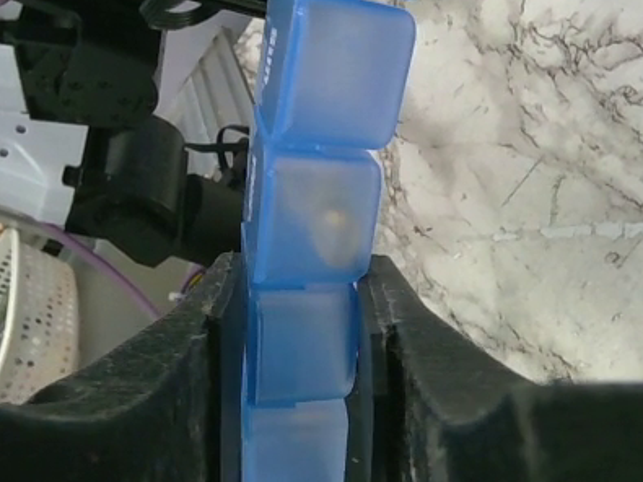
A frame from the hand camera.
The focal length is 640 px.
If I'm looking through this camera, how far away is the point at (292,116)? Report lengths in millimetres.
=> 111
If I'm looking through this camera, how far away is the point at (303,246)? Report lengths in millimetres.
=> 126
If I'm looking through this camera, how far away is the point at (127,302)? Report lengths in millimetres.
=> 649
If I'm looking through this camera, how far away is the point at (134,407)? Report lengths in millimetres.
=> 65
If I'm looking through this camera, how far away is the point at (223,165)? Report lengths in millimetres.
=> 549
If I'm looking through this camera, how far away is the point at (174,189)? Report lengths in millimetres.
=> 415
